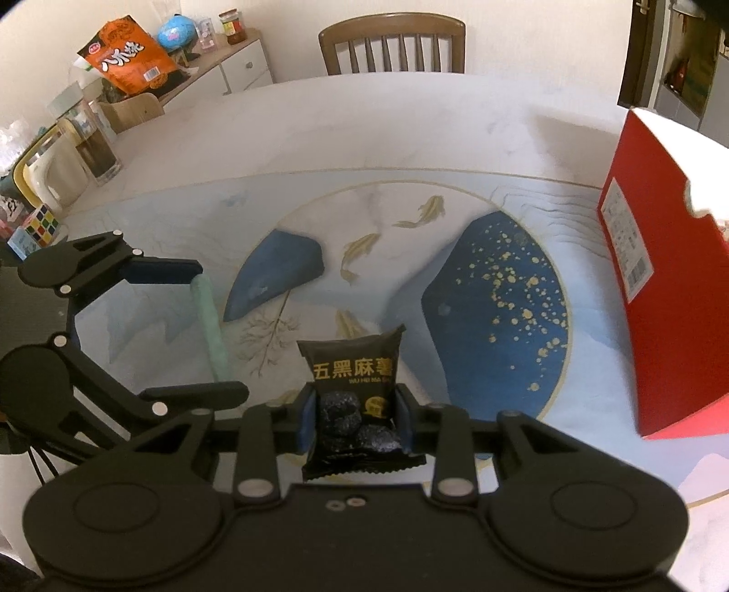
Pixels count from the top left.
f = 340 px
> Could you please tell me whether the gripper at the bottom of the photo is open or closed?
It is partly open, with its jaws on either side of a small packet.
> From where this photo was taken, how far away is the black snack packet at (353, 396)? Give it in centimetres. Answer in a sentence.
The distance from the camera to the black snack packet at (353, 396) is 13.1 cm.
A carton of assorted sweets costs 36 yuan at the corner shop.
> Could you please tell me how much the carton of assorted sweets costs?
It costs 36 yuan.
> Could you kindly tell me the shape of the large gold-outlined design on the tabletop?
The design is round, like a circle.
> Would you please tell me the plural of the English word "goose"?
The plural of "goose" is "geese".
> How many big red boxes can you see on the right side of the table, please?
Just one
